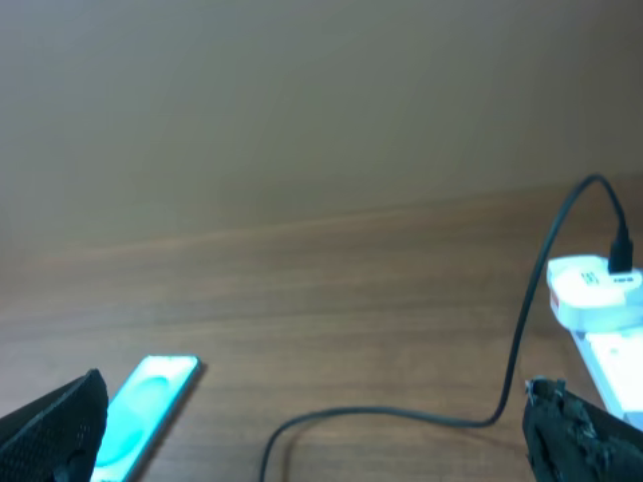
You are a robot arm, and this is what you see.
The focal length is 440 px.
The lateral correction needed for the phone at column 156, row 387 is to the left.
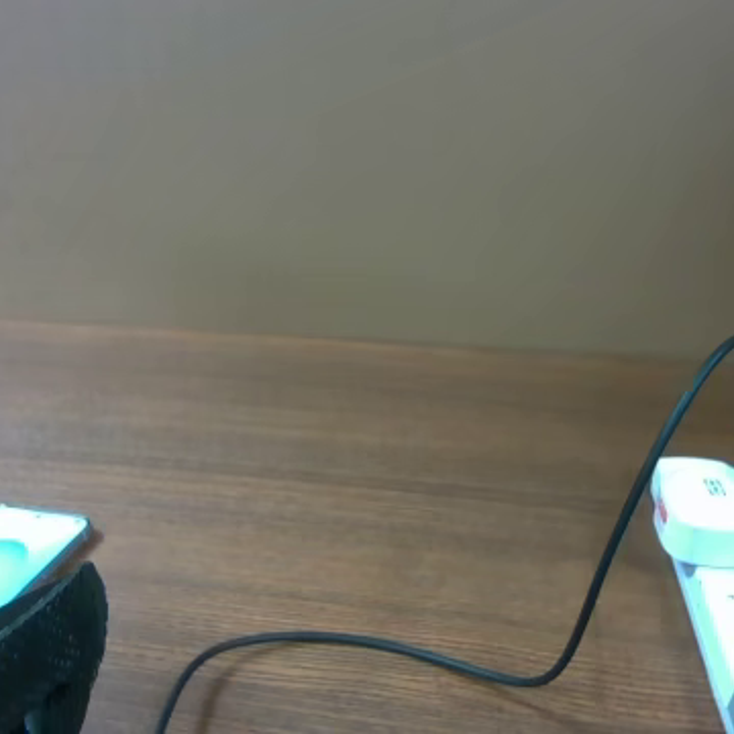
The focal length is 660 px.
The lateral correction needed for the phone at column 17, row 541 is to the left.
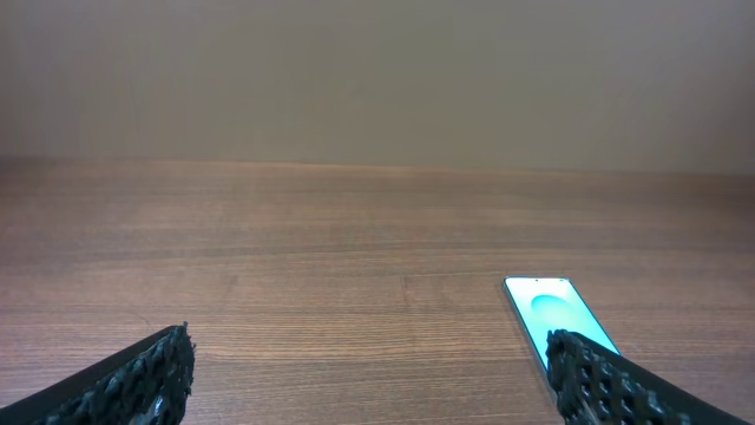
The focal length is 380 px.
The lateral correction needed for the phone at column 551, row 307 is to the right.
